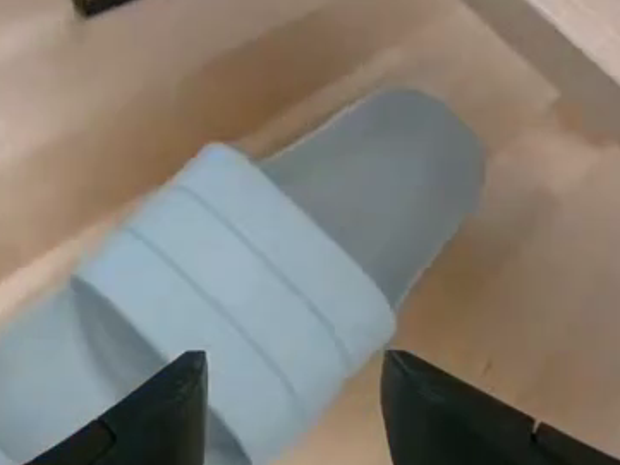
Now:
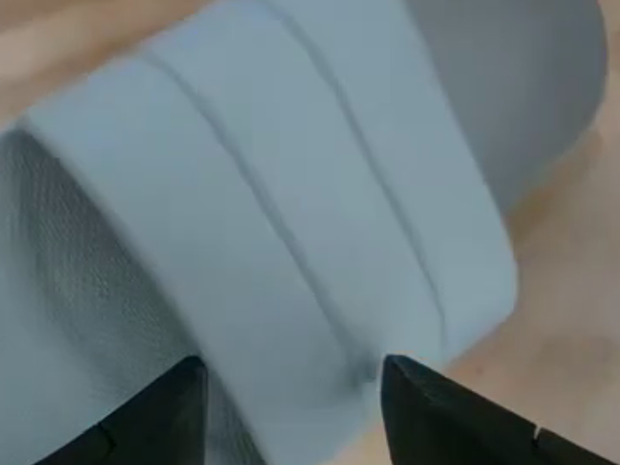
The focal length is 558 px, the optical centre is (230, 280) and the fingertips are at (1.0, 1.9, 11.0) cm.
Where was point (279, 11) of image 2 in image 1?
[191, 192]
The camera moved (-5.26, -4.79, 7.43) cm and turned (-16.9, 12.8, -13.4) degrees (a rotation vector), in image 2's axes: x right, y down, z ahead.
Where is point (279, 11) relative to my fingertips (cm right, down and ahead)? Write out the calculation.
Same point in image 1: (191, 192)
Lens distortion: small
With the camera's turn undone = (191, 192) rotated by (16.9, -12.8, 13.4) degrees = (97, -21)
Parallax in x = 97 - 279 = -182 px
Pixels from centre = 97 - 230 = -133 px
Depth = (focal length * move right - pixels from centre * move ahead) / parallax = (558 * (-5.26) - (-133) * 7.43) / (-182) = (-2935.08 - (-988.19)) / (-182) = -1946.89 / (-182) = 10.7 cm
Right of the camera = (x - centre x) * depth / focal length = (279 - 230) * 10.7 / 558 = 0.9 cm
Down from the camera = (y - centre y) * depth / focal length = (11 - 280) * 10.7 / 558 = -5.2 cm
From the fingertips = (right, down, depth) - fingertips = (0.9, -5.2, 10.7) - (1.0, 1.9, 11.0) = (-0.1, -7.1, -0.3) cm
Would closing now pinch that exact spot? no
